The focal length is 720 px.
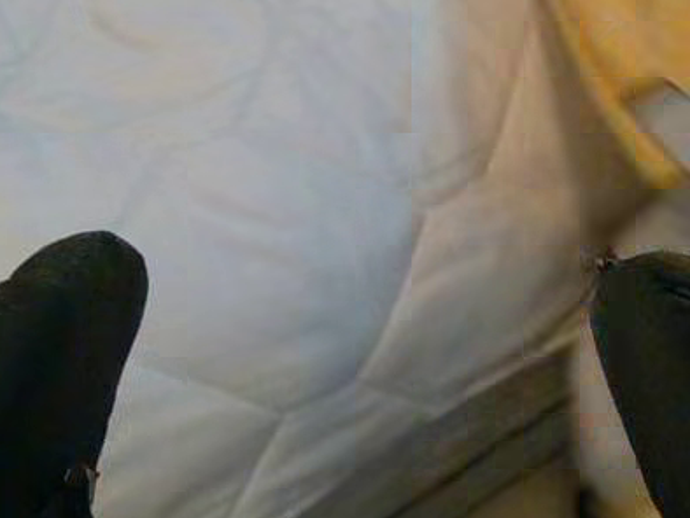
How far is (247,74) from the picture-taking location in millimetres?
329

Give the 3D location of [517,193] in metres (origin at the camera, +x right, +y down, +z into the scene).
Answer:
(0.078, -0.030, 0.330)

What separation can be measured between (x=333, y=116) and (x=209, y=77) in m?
0.063

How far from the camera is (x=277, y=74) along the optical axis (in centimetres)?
32.9

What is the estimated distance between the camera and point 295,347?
304mm

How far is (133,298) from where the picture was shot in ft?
0.319

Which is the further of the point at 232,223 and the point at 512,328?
the point at 512,328

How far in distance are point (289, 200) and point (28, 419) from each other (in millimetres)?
244

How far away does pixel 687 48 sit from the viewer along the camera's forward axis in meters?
0.327

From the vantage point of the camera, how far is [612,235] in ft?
1.155

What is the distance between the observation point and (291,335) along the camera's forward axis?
30.3 cm

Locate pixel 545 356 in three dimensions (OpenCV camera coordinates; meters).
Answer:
(0.103, 0.050, 0.380)

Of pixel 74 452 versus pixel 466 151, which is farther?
pixel 466 151

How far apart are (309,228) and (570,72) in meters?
0.147

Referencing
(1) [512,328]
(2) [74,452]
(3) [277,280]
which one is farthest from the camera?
(1) [512,328]

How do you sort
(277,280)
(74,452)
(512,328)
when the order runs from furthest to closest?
(512,328)
(277,280)
(74,452)

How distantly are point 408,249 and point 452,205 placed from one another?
0.029 m

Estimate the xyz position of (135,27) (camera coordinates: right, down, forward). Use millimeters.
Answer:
(-105, -116, 345)

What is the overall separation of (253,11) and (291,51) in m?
0.034

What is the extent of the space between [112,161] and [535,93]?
19.6 cm

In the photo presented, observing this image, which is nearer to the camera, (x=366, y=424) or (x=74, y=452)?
(x=74, y=452)

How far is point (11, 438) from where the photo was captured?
63mm

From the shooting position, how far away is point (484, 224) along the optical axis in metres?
0.327
